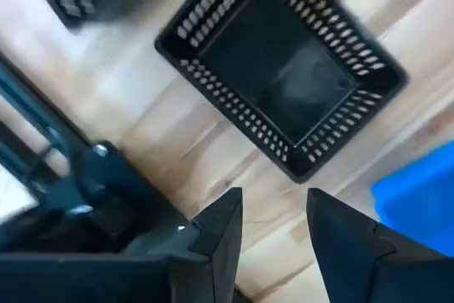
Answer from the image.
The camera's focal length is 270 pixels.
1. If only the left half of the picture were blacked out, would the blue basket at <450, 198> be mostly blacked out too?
no
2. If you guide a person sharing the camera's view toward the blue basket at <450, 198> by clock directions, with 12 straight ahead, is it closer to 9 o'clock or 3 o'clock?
3 o'clock
